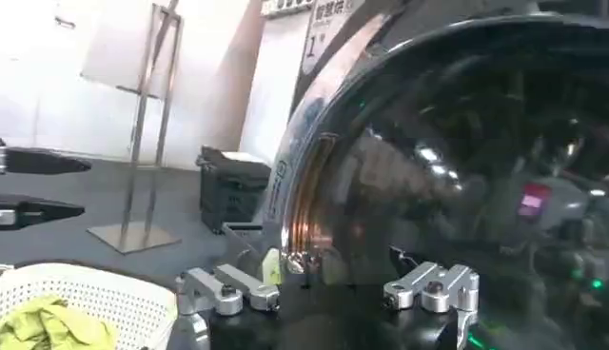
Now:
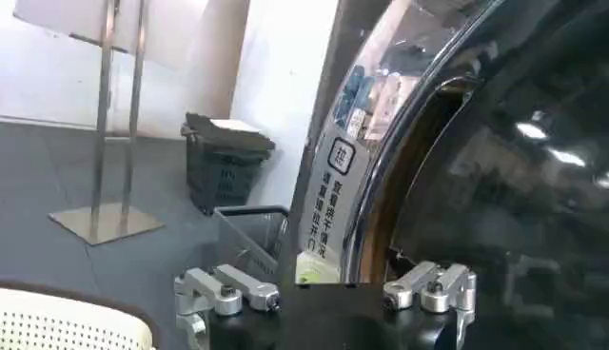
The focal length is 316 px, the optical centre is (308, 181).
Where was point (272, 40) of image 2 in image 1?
[276, 86]
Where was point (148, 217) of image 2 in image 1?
[166, 233]
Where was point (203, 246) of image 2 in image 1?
[211, 258]
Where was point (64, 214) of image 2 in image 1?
[99, 229]
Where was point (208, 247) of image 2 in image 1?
[216, 258]
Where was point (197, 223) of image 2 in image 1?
[207, 239]
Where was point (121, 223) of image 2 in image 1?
[144, 237]
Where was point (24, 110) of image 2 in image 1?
[60, 144]
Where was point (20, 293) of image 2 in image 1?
[89, 269]
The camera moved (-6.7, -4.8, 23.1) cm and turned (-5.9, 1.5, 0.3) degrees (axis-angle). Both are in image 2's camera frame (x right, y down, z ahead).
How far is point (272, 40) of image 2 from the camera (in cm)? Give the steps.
Same point in image 1: (276, 86)
Lens distortion: small
Without the rotation = (276, 86) rotated by (5.9, -1.5, -0.3) degrees = (266, 49)
Parallax in y = 49 - 40 = 9 px, too small to triangulate
Estimated depth ≈ 168.2 cm
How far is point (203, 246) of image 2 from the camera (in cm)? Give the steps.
Same point in image 1: (211, 258)
Lens distortion: small
Without the rotation = (211, 258) rotated by (5.9, -1.5, -0.3) degrees = (204, 225)
Parallax in y = 225 - 246 = -21 px
Pixels from centre = 225 - 181 = 44 px
Depth = (focal length * move down - pixels from centre * move ahead) / parallax = (316 * (-4.8) - 44 * 23.1) / (-21) = (-1516.8 - 1016.4) / (-21) = -2533.2 / (-21) = 120.6 cm
